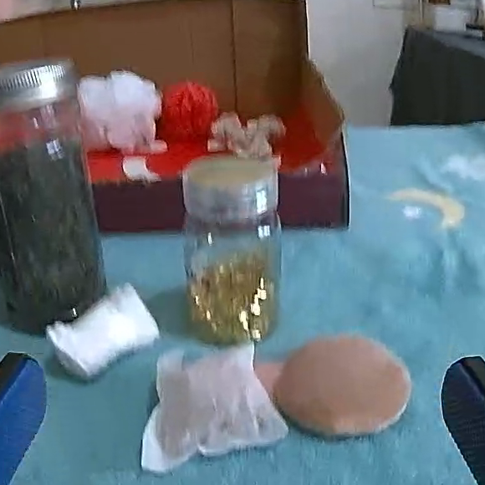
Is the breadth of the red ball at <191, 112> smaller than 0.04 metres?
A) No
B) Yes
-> A
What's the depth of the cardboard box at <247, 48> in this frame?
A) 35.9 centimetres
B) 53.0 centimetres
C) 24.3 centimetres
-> B
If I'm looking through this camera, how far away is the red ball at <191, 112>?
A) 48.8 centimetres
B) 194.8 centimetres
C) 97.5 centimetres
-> A
